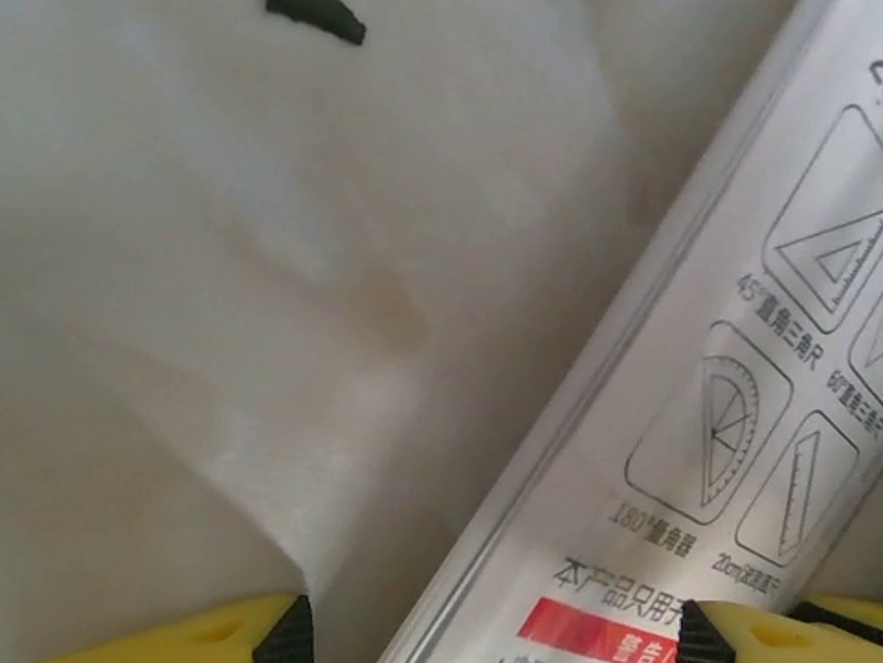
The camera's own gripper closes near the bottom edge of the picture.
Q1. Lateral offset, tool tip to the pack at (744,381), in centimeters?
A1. Should be 3.4 centimeters to the right.

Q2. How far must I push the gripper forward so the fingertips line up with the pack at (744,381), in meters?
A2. 0.020 meters forward.

